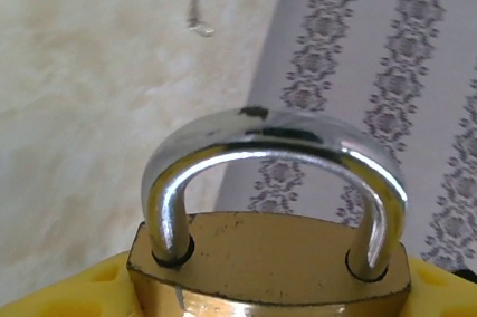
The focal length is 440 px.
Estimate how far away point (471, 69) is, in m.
0.646
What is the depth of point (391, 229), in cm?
7.2
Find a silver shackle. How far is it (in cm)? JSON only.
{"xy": [250, 132], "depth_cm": 6.5}
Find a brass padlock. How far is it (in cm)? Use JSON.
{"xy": [253, 296], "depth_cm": 7.1}
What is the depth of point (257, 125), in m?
0.066
